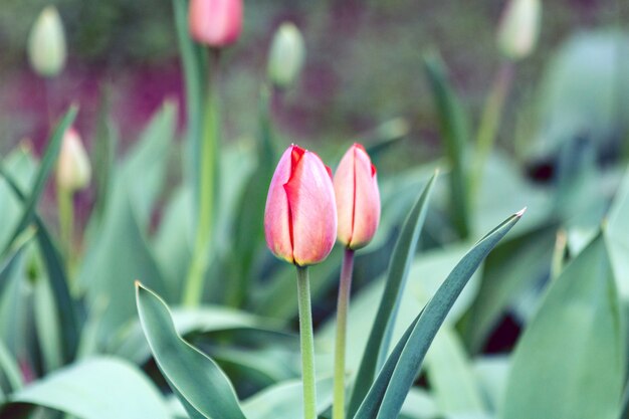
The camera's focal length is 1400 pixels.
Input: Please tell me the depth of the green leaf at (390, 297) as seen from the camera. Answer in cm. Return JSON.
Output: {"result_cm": 77.4}
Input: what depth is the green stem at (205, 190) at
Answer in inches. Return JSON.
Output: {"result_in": 40.1}
